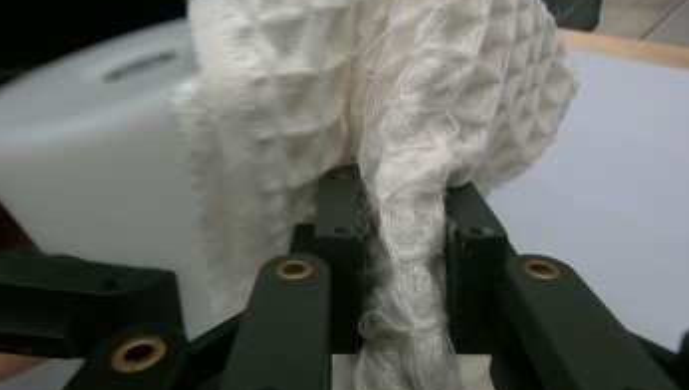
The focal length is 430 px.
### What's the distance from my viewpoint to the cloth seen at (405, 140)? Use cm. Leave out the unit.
8.8

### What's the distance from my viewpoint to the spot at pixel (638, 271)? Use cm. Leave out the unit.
21.2

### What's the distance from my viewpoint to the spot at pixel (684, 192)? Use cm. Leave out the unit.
24.5

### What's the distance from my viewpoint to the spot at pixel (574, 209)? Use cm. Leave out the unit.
24.9

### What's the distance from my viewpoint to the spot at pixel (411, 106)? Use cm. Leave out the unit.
8.6

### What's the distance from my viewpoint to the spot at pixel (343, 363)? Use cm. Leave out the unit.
8.7

